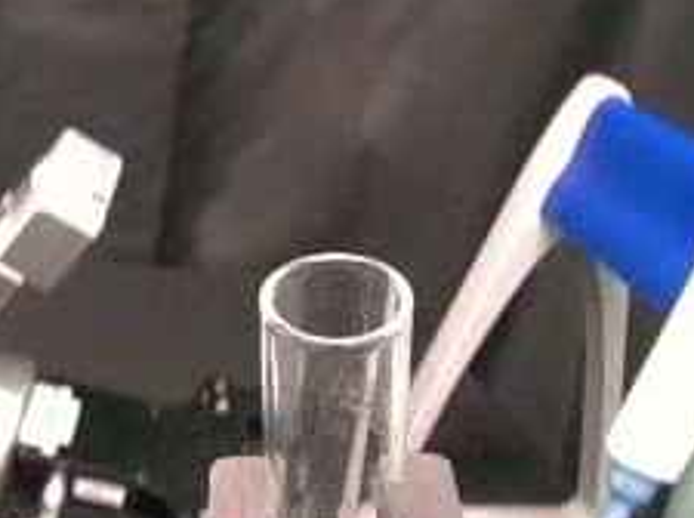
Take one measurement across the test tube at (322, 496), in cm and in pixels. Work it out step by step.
True span ≈ 1.6 cm
Edges: (276, 496), (396, 496)
Apparent span = 396 − 276 = 120 px
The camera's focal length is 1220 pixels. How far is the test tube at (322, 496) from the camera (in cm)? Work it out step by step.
Distance from the camera = focal length × true span / apparent span = 1220 × 1.6 / 120 = 16.3 cm
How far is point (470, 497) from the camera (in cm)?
73.3
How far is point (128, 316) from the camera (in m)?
0.878
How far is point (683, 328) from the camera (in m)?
0.455
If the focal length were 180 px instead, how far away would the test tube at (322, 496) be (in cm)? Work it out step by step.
Distance from the camera = focal length × true span / apparent span = 180 × 1.6 / 120 = 2.4 cm
